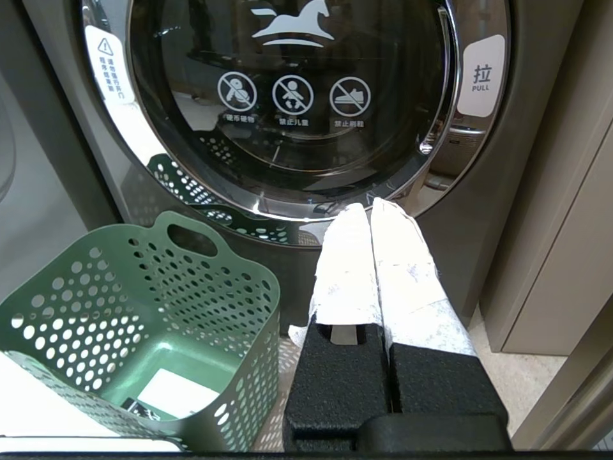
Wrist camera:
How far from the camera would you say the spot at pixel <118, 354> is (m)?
The depth is 0.853 m.
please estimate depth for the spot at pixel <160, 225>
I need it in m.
Maybe 0.717 m.
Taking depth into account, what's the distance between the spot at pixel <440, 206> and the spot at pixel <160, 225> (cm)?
It's about 46.2 cm.
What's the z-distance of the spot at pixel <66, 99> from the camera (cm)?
Somewhere near 65.8 cm.
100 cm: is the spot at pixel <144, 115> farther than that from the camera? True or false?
False.
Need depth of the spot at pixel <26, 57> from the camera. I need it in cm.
About 60.6 cm.
